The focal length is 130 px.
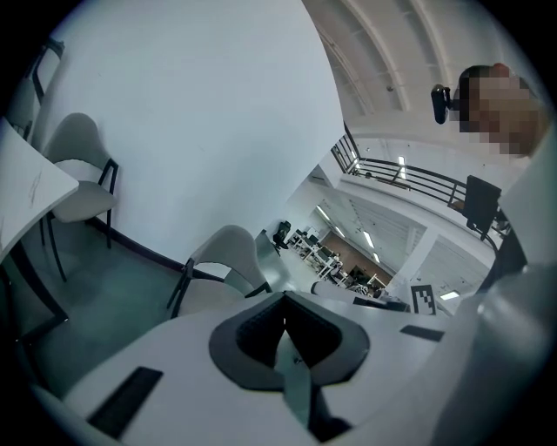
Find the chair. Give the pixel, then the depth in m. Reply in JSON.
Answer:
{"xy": [229, 260], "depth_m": 0.813}

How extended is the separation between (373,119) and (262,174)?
542.9 cm

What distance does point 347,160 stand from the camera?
329.2cm

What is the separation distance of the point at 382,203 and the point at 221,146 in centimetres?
273.7

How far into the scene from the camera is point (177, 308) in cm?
42.6

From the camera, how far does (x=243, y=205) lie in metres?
1.026

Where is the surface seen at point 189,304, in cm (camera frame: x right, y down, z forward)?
(-43.9, 38.1, 49.7)

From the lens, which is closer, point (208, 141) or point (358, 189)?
point (208, 141)

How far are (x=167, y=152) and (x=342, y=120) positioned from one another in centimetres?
149.3

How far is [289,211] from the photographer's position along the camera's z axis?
4325 millimetres

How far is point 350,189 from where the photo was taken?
9.481ft

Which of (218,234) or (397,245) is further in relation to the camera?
(397,245)

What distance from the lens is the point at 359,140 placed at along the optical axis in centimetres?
417.0

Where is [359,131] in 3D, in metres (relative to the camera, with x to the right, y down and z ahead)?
(2.873, -3.470, 3.824)

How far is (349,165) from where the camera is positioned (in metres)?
3.245

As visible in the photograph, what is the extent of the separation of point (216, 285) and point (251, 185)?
74.9 centimetres

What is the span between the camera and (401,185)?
2.192 m

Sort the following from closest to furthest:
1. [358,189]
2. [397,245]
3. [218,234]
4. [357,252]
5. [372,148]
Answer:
[218,234]
[358,189]
[397,245]
[372,148]
[357,252]
